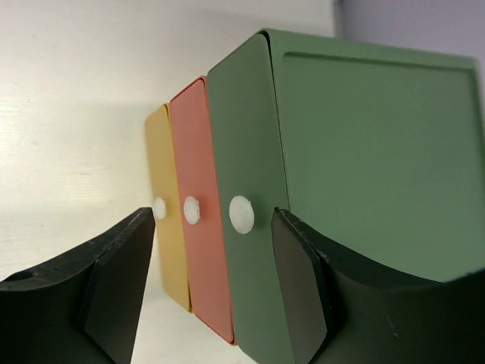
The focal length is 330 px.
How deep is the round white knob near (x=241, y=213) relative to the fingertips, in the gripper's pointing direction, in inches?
around 0.9 inches

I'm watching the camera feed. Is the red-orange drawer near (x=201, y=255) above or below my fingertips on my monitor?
below

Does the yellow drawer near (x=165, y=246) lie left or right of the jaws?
left

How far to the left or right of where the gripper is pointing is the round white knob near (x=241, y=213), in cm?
1.7 centimetres to the right

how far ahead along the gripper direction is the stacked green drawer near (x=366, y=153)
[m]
around 0.052 metres

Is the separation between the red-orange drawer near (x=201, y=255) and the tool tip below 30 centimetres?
yes

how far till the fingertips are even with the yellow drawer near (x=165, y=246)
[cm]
around 7.7 centimetres

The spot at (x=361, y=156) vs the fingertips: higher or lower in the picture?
higher

